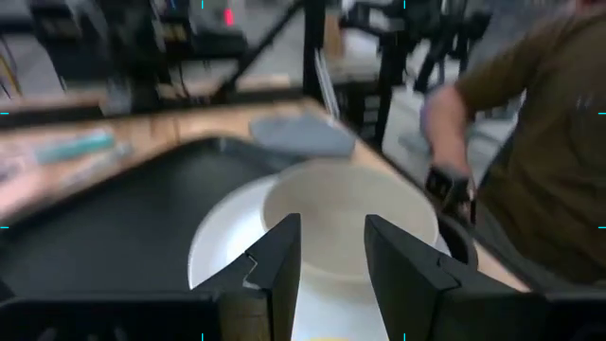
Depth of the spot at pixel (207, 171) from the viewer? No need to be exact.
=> I'd estimate 50 centimetres.
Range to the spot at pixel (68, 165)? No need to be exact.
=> About 50 centimetres.
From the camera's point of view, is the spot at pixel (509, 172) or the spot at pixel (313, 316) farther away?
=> The spot at pixel (509, 172) is further.
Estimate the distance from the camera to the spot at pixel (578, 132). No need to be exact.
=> Estimated at 45 centimetres.
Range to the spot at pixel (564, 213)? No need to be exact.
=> About 47 centimetres from the camera.
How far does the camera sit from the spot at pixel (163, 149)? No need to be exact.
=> Close to 54 centimetres.
